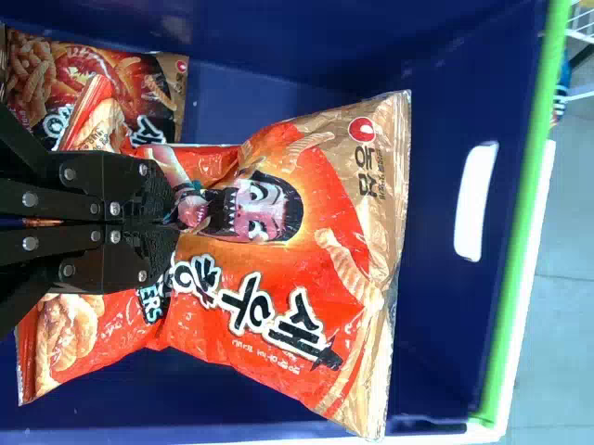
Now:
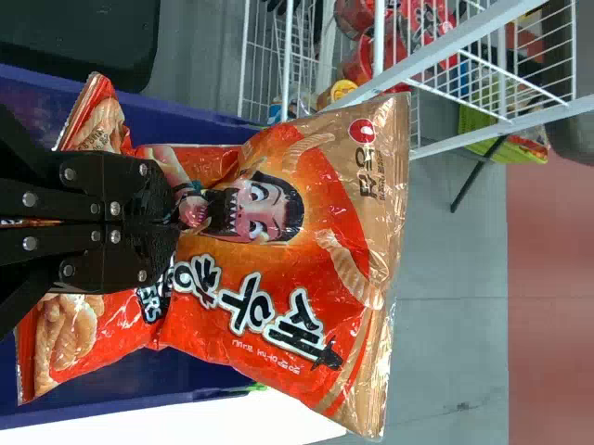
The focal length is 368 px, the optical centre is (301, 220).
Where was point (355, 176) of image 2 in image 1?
moved
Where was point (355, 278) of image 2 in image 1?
moved
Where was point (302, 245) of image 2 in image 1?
moved
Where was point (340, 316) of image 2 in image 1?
moved
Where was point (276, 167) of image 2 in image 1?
moved
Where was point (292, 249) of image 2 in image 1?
moved
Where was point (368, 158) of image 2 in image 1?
moved
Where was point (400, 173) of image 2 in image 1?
moved
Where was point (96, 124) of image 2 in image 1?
moved
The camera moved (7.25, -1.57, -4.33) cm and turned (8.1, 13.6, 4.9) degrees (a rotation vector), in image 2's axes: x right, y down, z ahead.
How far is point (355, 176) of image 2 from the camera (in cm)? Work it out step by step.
Match in image 1: it moved, so can't triangulate
Depth ≈ 16.1 cm
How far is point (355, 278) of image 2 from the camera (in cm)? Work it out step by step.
Match in image 1: it moved, so can't triangulate
Depth ≈ 15.6 cm
